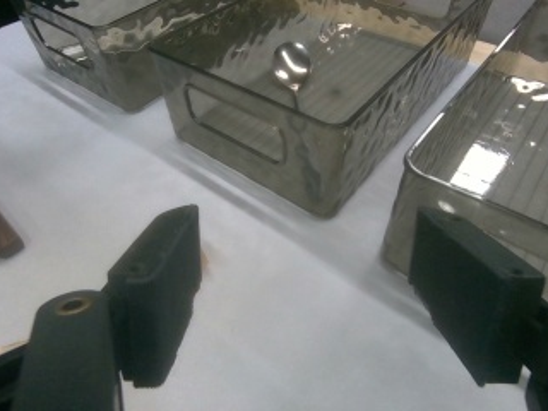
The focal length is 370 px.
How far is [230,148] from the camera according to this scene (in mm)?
256

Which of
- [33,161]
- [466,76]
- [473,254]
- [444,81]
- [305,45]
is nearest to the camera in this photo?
[473,254]

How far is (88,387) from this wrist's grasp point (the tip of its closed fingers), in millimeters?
74

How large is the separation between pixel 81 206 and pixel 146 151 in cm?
6.5

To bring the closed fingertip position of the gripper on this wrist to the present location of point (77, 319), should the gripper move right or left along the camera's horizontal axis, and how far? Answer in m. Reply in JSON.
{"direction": "left", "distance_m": 0.041}

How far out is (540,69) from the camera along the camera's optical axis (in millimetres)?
328

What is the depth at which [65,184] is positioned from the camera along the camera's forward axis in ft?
0.89

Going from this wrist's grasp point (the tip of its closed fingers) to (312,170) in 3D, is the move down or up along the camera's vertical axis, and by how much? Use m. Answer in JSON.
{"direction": "up", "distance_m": 0.027}

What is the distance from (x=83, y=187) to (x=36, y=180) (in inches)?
1.52

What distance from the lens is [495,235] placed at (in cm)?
15.6

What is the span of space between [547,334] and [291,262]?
163mm

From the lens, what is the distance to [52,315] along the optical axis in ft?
0.20

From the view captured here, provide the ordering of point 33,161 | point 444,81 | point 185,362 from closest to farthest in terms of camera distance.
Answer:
point 185,362 < point 33,161 < point 444,81

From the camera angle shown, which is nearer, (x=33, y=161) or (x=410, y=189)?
(x=410, y=189)

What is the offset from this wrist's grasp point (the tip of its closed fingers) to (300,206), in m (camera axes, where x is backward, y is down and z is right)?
(-0.134, -0.006, 0.009)

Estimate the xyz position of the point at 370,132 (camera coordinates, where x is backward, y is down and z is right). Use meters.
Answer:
(-0.219, -0.043, 0.057)

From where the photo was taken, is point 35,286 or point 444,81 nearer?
point 35,286

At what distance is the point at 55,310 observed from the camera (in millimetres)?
63

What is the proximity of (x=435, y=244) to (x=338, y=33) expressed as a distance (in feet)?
1.23

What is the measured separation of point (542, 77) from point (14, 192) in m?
0.44

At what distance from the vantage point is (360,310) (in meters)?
0.20

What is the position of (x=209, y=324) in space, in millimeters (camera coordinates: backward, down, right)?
(-199, 64, -34)

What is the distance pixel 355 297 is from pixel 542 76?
0.926 ft

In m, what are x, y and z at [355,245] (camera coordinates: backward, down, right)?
(-0.230, 0.025, 0.050)

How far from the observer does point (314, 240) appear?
0.23m

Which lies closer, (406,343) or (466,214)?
(466,214)

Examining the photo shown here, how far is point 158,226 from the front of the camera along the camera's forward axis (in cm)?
8.7
